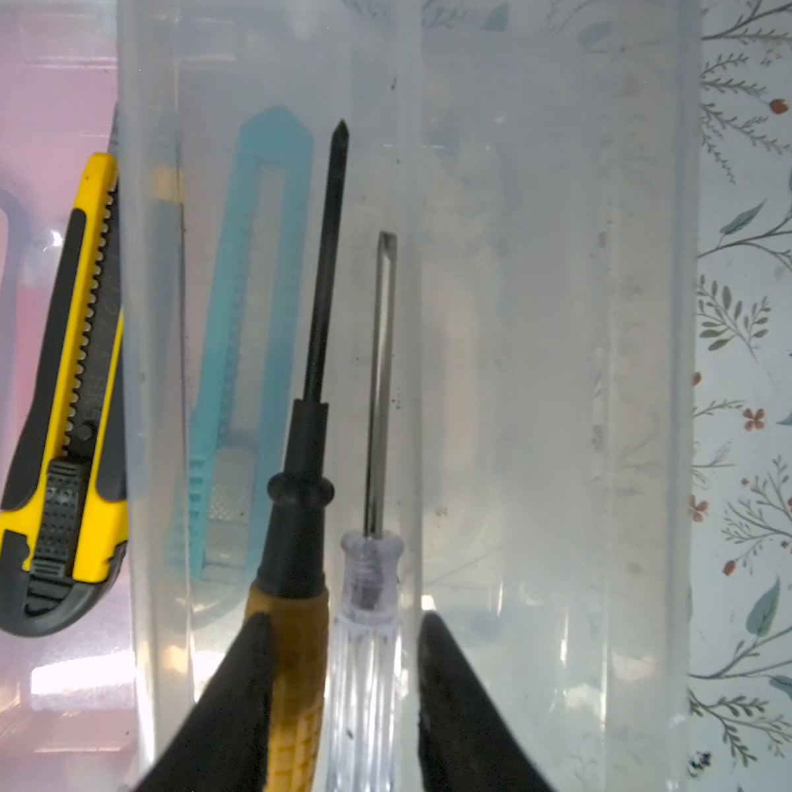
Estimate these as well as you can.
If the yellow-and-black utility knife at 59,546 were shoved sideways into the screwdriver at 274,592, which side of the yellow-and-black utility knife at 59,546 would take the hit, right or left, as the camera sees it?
right
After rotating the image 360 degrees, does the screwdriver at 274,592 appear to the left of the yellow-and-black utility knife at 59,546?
no
